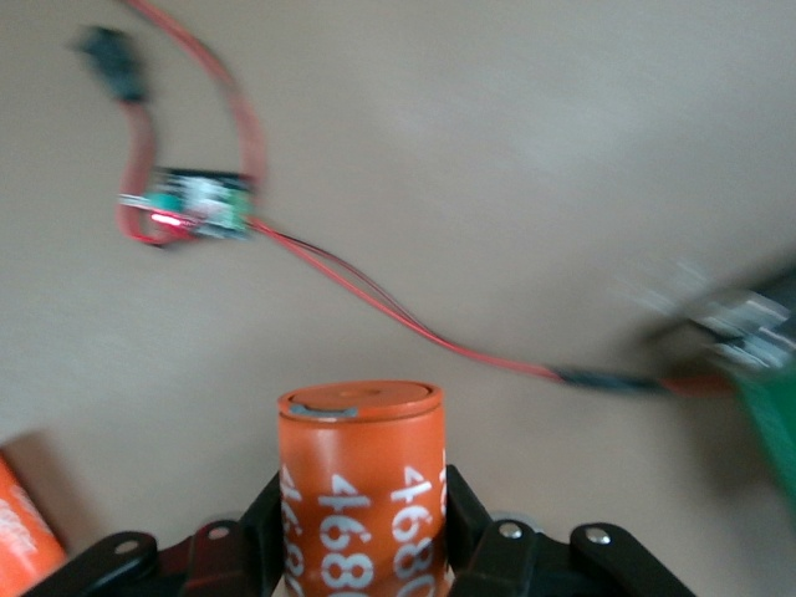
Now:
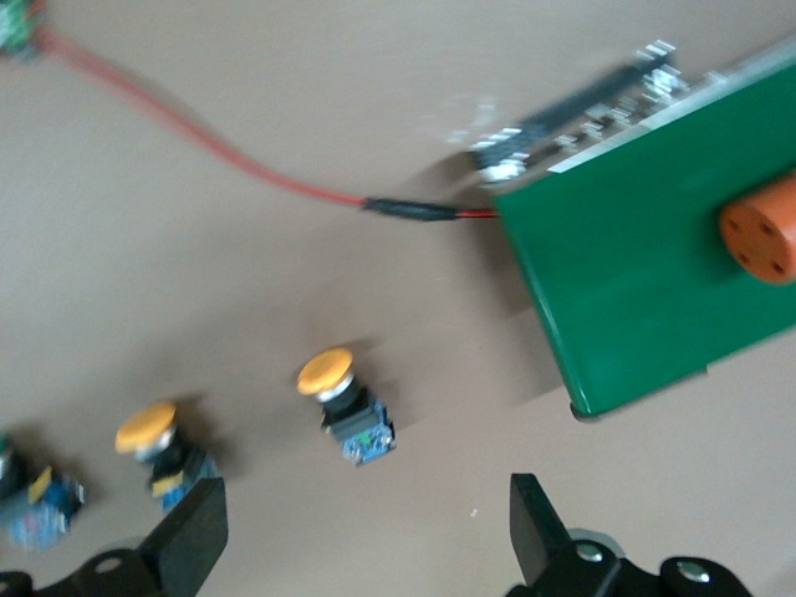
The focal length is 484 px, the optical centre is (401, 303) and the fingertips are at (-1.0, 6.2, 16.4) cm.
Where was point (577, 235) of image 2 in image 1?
out of view
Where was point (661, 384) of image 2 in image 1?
out of view
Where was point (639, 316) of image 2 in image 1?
out of view
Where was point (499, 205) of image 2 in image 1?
[746, 390]
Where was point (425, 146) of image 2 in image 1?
[614, 310]
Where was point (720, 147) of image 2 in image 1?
out of view
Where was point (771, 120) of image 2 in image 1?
out of view
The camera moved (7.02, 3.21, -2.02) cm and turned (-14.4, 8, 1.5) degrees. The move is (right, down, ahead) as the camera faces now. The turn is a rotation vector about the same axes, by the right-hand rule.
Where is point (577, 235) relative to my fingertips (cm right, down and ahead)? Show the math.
Same point in image 1: out of view, so can't triangulate
Estimated depth ≈ 25.0 cm
Right of the camera = (x - centre x) × depth / focal length = (577 - 401) × 25.0 / 484 = 9.1 cm
Down from the camera = (y - centre y) × depth / focal length = (235 - 303) × 25.0 / 484 = -3.5 cm
From the fingertips = (right, down, depth) - fingertips = (9.1, -3.5, 25.0) - (-1.0, 6.2, 16.4) = (10.1, -9.7, 8.6) cm
Would closing now pinch that exact spot? no
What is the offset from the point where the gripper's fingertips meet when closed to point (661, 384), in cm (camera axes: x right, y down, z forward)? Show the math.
Same point in image 1: out of view, so can't triangulate
Estimated depth ≈ 28.3 cm
Right of the camera = (x - centre x) × depth / focal length = (661 - 401) × 28.3 / 484 = 15.2 cm
Down from the camera = (y - centre y) × depth / focal length = (384 - 303) × 28.3 / 484 = 4.7 cm
From the fingertips = (right, down, depth) - fingertips = (15.2, 4.7, 28.3) - (-1.0, 6.2, 16.4) = (16.2, -1.5, 11.9) cm
Would closing now pinch that exact spot? no
